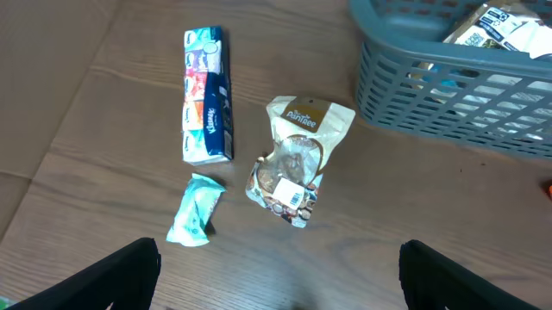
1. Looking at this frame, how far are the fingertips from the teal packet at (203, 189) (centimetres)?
38.3
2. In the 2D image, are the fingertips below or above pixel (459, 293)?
above
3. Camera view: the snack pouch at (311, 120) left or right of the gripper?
right
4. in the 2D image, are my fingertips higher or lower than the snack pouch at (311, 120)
lower
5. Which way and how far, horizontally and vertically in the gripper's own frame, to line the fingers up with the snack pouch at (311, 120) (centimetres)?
right by 5.6; down by 8.4
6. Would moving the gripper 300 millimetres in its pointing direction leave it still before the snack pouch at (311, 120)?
yes
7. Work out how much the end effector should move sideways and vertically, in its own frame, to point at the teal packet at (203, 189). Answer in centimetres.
left by 12.1; down by 18.0
